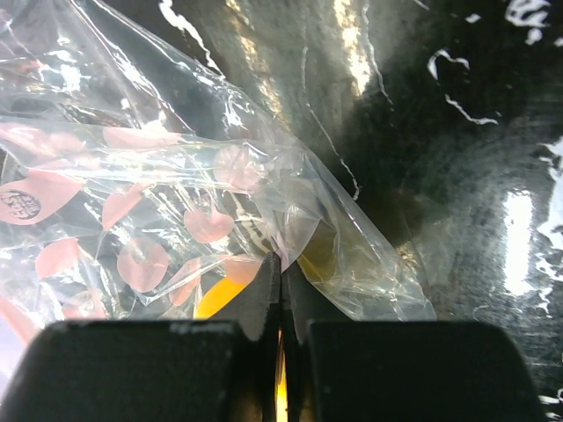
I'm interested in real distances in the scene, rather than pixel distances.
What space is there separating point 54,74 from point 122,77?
0.038m

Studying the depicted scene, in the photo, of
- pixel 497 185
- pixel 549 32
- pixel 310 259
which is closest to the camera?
pixel 549 32

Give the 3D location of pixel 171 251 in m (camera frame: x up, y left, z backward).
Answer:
(-0.018, 0.057, -0.173)

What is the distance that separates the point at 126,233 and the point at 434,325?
0.173 m

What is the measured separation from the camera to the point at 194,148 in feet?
0.459

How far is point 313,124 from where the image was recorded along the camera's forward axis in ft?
0.363

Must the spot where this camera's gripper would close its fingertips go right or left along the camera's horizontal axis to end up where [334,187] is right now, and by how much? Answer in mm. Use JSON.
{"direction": "right", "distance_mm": 20}

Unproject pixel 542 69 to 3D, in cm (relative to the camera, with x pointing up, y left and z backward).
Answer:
(3.1, -5.4, -7.2)

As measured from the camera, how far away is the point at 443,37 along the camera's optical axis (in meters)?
0.076

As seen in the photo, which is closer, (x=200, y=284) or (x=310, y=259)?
(x=310, y=259)

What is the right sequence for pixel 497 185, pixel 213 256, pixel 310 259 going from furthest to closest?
pixel 213 256, pixel 310 259, pixel 497 185

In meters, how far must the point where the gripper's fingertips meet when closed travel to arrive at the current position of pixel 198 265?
0.046

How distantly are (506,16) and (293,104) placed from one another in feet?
0.190

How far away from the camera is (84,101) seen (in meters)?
0.150

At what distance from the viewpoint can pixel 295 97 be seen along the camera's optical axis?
10.6 cm

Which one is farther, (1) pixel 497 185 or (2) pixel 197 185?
(2) pixel 197 185

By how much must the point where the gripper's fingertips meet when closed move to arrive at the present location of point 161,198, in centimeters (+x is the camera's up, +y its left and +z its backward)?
(2.7, 5.5, -0.8)

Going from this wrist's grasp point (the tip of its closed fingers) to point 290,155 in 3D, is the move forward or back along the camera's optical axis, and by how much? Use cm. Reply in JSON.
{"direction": "back", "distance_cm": 2.7}

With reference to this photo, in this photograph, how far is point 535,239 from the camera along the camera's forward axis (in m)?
0.103

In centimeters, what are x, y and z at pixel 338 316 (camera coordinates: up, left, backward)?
(-2.4, -1.2, -8.1)

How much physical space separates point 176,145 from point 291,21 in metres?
0.075

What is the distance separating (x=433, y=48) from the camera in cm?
7.9

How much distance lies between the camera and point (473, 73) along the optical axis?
7.9 centimetres

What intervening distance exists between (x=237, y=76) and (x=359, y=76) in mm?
41

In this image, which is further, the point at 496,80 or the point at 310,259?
the point at 310,259

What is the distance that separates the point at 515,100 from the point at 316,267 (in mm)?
89

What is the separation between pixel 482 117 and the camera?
0.085 metres
